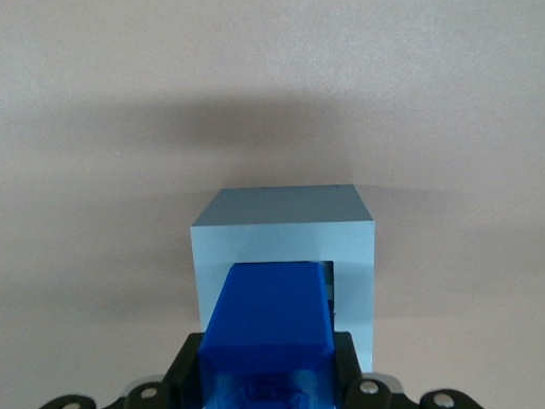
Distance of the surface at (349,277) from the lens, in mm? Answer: 204 millimeters.
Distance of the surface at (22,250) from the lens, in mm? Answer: 298 millimeters.
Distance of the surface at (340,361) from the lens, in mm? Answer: 122 millimeters.
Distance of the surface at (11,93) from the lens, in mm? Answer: 269 millimeters.
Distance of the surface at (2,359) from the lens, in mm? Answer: 324 millimeters.
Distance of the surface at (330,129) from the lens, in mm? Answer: 262 millimeters.
